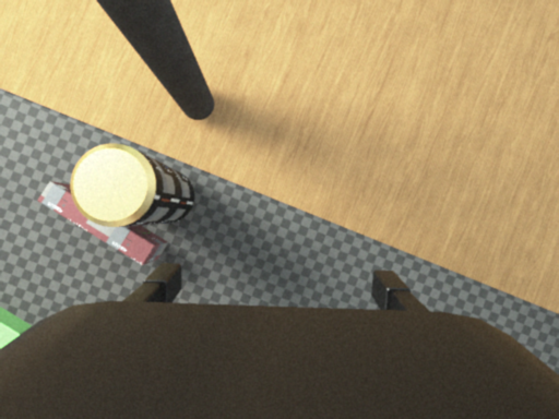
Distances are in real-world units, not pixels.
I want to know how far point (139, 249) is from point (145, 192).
11 centimeters
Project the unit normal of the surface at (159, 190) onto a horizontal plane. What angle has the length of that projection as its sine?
89°
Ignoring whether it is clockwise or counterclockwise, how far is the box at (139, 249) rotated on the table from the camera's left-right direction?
32°
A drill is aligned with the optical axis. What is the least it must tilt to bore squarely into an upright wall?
87°
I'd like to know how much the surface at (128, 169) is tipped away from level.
0°
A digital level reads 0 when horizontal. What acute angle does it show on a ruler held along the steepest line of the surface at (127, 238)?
1°
